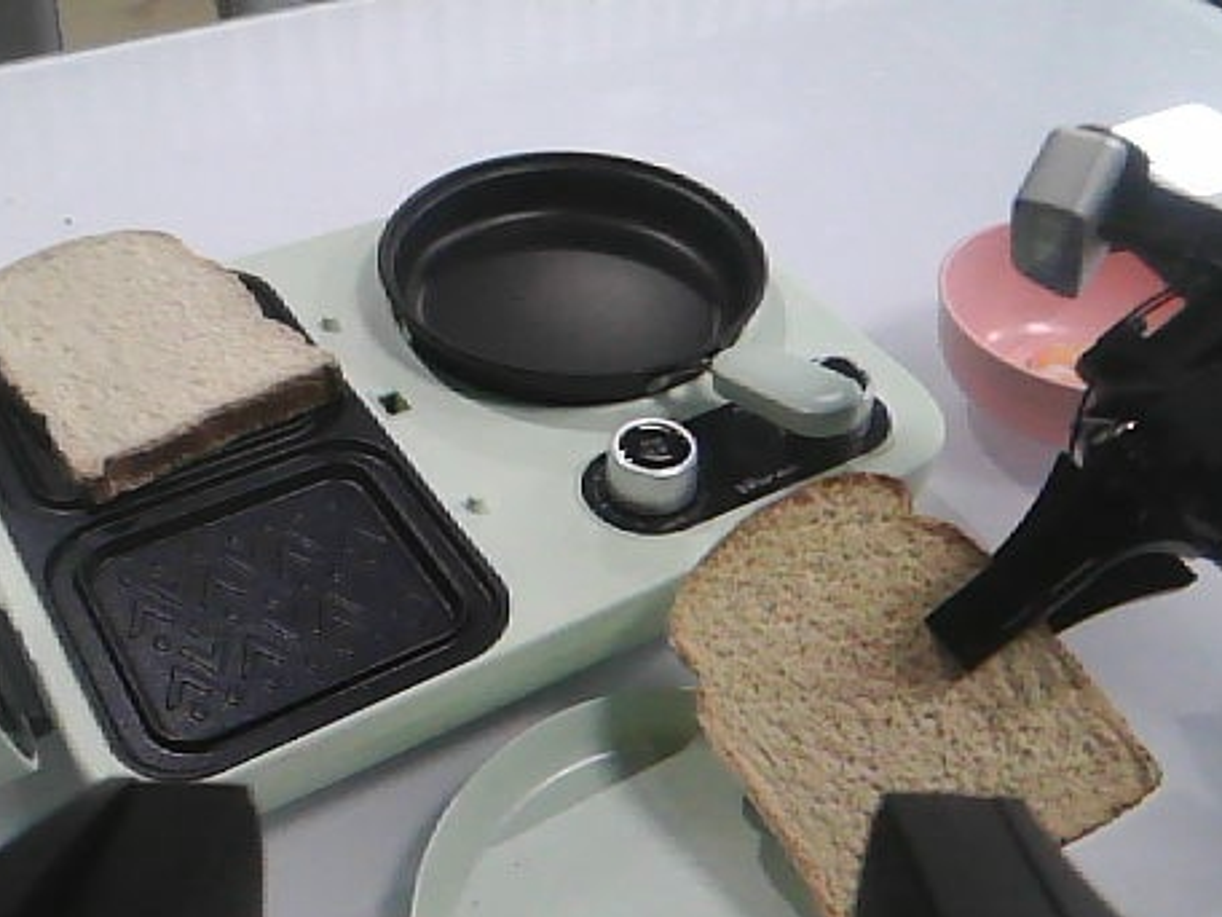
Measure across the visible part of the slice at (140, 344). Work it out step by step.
Physical size ~ 9.9 cm
Endpoints: (22, 398), (252, 295)
Apparent size = sqrt((252 - 22)**2 + (398 - 295)**2) = 252 px
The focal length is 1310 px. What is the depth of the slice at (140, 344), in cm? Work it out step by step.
Distance from the camera = focal length * physical size / apparent size = 1310 * 9.9 / 252 = 51.5 cm
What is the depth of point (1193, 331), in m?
0.365
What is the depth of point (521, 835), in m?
0.448
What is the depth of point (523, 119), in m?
0.799
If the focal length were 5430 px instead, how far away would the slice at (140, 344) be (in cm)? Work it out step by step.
Distance from the camera = focal length * physical size / apparent size = 5430 * 9.9 / 252 = 213.3 cm
